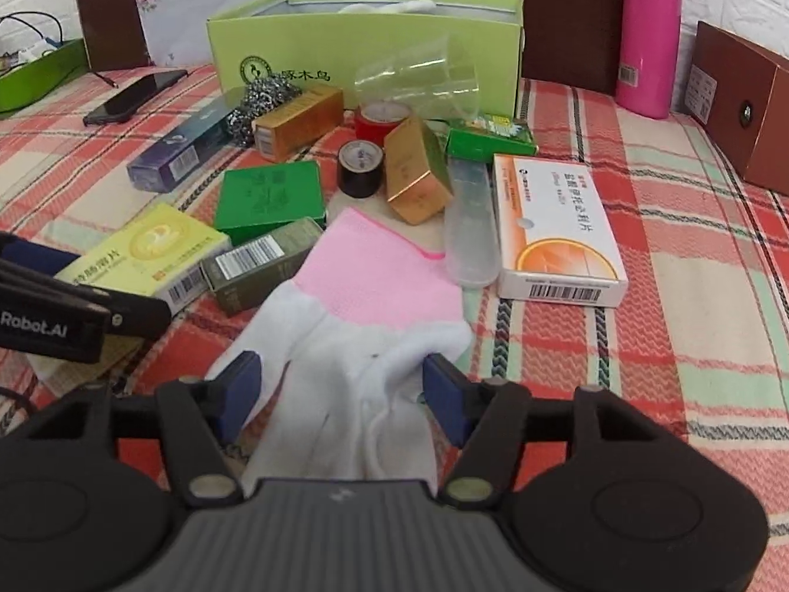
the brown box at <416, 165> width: 3.6 centimeters.
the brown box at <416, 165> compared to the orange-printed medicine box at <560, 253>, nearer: The orange-printed medicine box.
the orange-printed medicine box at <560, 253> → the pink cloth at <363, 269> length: 9.7 centimeters.
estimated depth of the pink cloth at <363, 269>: 20.7 centimeters.
